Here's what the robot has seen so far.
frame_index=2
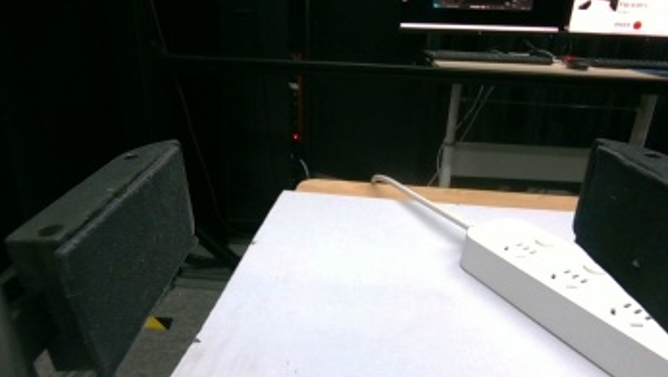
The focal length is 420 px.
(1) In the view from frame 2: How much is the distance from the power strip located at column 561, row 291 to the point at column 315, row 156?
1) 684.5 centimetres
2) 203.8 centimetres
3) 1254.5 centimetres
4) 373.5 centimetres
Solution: 2
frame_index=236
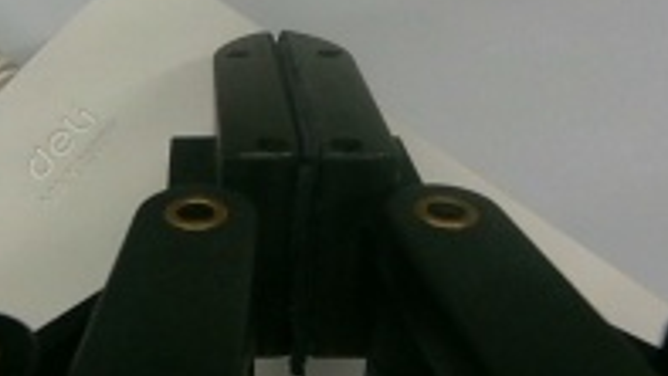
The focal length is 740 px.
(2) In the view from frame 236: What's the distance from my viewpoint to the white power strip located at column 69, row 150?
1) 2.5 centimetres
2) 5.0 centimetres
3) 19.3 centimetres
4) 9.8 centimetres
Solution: 4
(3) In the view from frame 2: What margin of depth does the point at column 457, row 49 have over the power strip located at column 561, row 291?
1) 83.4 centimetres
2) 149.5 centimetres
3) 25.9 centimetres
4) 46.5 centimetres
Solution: 2
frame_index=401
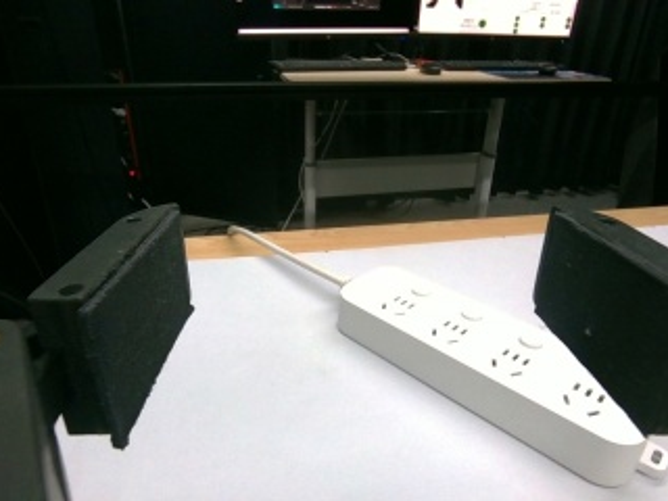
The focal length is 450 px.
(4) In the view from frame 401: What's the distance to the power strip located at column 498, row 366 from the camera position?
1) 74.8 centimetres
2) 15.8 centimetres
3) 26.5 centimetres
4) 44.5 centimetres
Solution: 3
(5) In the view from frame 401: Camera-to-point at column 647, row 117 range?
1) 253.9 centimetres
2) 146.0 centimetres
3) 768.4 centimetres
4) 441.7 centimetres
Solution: 2
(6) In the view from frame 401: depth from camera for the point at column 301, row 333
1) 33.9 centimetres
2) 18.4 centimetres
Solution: 1
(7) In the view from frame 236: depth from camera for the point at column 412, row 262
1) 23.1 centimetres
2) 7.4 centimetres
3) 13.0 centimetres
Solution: 2
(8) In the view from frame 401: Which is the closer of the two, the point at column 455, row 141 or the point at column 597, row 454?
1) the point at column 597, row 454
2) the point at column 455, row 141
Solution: 1
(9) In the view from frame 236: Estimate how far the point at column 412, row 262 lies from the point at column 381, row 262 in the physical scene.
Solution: 0.9 centimetres.
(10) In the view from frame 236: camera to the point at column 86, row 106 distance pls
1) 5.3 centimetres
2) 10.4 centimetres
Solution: 2
